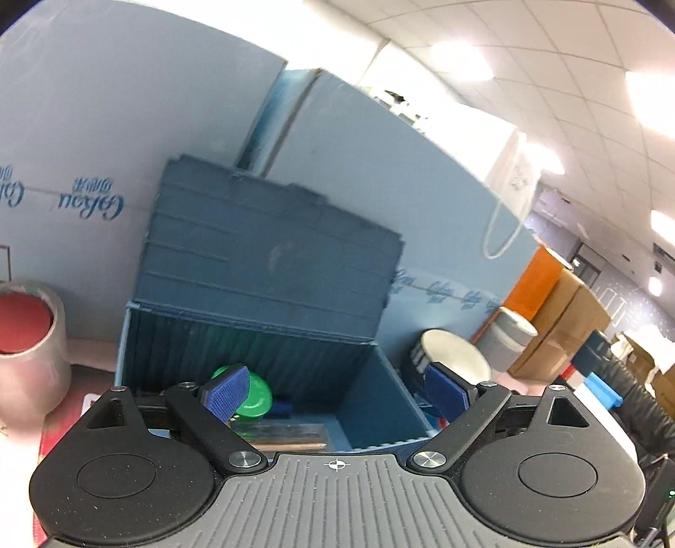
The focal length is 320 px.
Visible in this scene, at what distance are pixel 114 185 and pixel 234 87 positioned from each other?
0.11 meters

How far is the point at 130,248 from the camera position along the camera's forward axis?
0.657 feet

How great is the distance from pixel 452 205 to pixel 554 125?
3.85m

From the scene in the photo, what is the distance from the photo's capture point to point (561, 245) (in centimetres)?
529.5

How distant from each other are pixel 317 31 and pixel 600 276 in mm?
6469

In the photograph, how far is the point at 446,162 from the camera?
0.850 feet

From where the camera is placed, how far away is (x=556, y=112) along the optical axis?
7.704 feet

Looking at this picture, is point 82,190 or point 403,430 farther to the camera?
point 403,430

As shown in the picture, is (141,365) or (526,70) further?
(526,70)

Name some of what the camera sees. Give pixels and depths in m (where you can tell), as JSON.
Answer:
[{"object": "open dark-blue plastic storage box", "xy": [371, 380], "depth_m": 0.274}, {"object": "round green plastic lid", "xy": [253, 394]}]

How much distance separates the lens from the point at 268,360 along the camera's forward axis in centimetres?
24.1

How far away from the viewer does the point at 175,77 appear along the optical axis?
5.75 inches

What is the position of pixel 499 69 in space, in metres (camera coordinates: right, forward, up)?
(1.661, 2.337, 2.288)

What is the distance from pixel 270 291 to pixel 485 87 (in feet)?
13.64

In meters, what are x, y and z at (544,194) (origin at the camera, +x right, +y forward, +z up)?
(4.042, 5.001, 1.904)

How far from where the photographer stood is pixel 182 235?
179 millimetres

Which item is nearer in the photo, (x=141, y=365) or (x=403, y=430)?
(x=141, y=365)

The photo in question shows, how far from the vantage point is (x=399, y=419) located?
23.4cm
